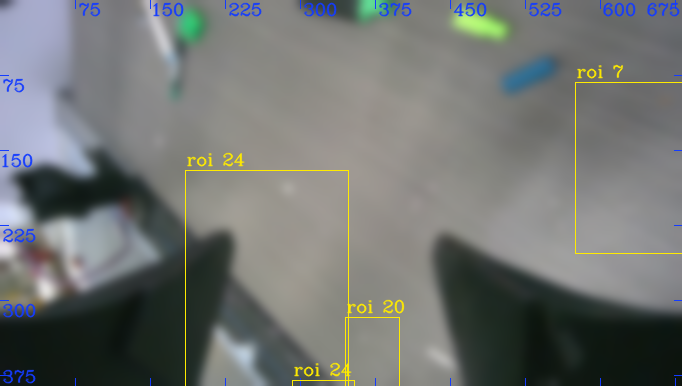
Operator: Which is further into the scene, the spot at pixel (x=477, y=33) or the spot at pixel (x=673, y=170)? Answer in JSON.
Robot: {"result": "spot at pixel (x=477, y=33)"}
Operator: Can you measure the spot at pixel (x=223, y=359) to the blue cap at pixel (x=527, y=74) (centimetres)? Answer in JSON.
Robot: {"result_cm": 59.3}
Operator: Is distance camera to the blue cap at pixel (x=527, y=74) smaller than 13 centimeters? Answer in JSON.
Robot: {"result": false}
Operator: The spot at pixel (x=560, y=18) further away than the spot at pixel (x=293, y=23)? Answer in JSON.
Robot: {"result": false}
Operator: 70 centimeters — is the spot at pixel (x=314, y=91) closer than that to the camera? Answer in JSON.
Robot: {"result": true}
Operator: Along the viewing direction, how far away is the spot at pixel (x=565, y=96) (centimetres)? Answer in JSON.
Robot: {"result_cm": 22.4}
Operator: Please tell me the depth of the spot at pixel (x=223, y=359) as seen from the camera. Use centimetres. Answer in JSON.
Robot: {"result_cm": 58.2}
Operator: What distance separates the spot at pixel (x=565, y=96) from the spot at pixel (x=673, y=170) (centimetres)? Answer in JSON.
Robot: {"result_cm": 7.3}
